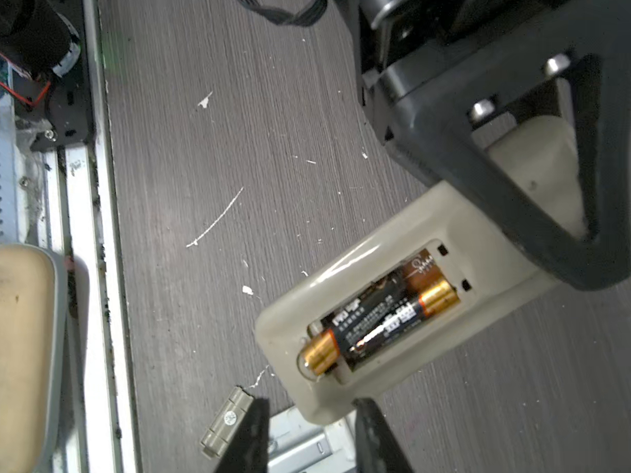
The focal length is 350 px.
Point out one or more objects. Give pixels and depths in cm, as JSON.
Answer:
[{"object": "remote", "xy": [421, 220], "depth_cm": 12.0}]

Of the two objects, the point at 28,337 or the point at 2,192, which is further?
the point at 2,192

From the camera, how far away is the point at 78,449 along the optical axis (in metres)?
0.324

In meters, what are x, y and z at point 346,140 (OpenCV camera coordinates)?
(0.033, -0.097, 0.369)

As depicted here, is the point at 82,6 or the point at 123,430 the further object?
the point at 82,6

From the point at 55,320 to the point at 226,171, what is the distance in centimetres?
19.3

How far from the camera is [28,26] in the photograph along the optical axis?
0.294 meters

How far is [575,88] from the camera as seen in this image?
0.099m

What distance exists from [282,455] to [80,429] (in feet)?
0.612

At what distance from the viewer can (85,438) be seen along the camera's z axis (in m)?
0.326

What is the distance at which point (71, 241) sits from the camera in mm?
344

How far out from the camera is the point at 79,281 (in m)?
0.340

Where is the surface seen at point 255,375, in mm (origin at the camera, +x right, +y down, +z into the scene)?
(-58, 124, 340)

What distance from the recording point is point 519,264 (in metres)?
0.115

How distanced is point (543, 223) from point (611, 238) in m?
0.020

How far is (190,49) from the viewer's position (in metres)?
0.372

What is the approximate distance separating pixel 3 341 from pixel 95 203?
0.133 m

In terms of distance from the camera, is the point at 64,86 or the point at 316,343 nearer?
the point at 316,343
